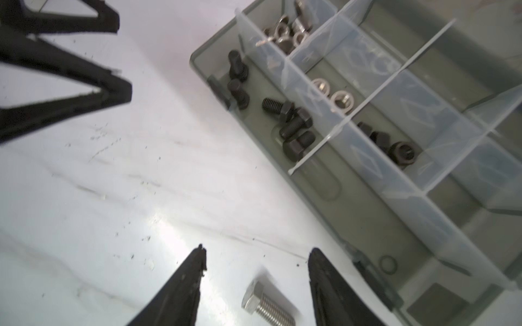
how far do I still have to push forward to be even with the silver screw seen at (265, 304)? About 2.8 cm.
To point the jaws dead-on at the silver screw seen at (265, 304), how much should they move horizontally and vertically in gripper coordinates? Shift 1.1 cm right and 10.0 cm down.
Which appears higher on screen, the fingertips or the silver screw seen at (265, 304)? The fingertips are higher in the image.
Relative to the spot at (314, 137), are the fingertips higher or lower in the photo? The fingertips are lower in the photo.
